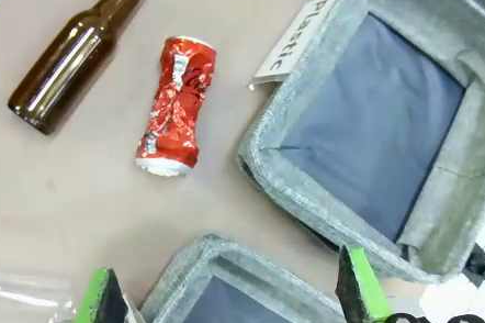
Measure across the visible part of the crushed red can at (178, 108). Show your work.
Real size ~ 12.5 cm
Edges: (162, 174), (196, 39)
Apparent size = sqrt((196 - 162)**2 + (174 - 39)**2) = 139 px
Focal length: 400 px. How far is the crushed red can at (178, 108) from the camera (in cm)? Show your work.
Depth = focal length * real size / apparent size = 400 * 12.5 / 139 = 36.0 cm
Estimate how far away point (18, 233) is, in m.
0.355
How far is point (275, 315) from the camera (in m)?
0.374
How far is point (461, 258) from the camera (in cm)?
29.8
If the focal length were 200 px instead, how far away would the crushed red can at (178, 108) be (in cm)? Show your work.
Depth = focal length * real size / apparent size = 200 * 12.5 / 139 = 18.0 cm
